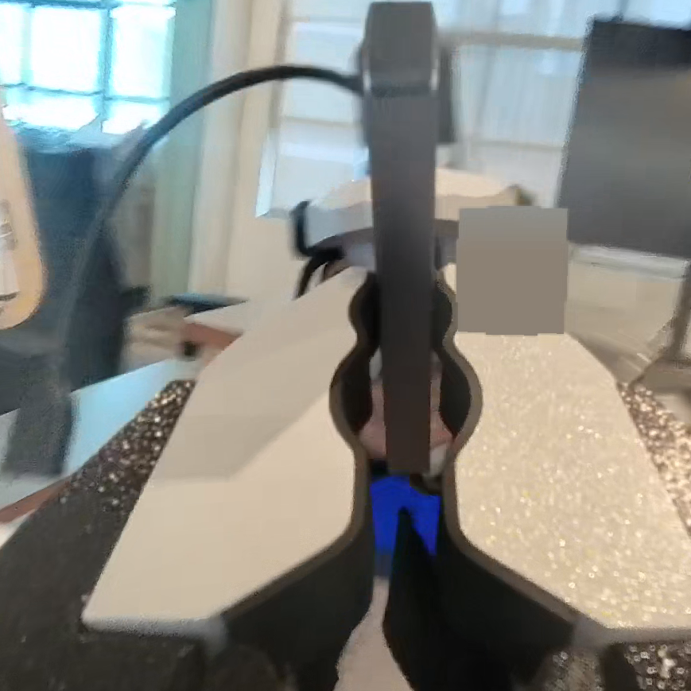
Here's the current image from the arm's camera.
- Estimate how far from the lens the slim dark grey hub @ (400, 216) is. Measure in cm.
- Approximately 9.9 cm
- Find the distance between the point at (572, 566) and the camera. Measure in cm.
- Approximately 6.8 cm
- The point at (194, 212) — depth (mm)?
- Approximately 4589 mm
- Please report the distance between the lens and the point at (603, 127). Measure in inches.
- Approximately 102.2 in
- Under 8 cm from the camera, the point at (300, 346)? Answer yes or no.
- No
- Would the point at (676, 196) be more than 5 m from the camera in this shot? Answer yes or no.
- No
